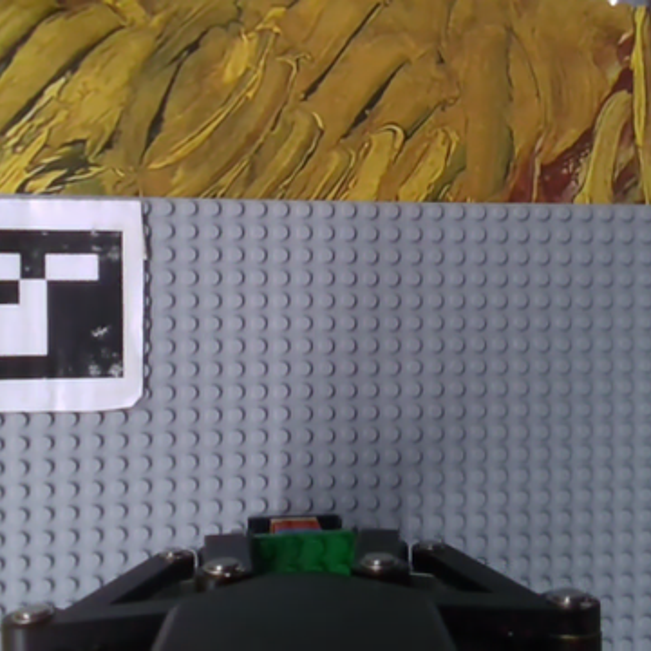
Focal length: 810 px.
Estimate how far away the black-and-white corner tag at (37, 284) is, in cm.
27.0
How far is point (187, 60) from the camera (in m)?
0.28
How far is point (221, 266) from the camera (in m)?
0.28
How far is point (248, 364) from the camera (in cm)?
28.4
